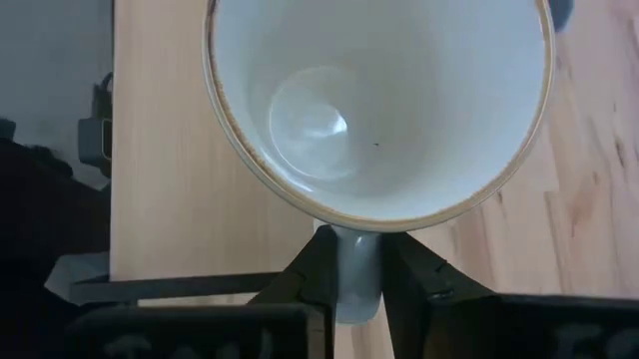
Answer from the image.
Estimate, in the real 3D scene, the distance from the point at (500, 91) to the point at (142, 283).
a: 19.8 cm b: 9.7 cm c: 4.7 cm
a
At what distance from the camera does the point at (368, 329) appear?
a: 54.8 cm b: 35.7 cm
b
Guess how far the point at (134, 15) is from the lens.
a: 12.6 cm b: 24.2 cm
b
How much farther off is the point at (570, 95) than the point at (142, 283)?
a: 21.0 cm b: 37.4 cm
a
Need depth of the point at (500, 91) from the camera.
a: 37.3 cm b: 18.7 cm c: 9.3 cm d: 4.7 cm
c
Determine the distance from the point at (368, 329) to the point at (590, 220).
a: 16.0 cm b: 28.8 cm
b
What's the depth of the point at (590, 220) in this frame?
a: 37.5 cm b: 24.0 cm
a
